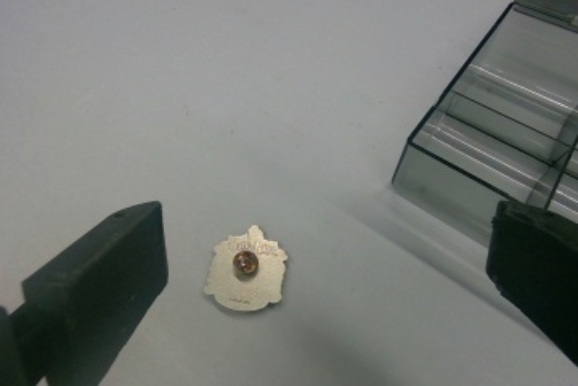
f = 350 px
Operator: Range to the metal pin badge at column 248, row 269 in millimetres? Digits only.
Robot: 156
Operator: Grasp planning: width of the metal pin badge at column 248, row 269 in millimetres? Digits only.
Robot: 33
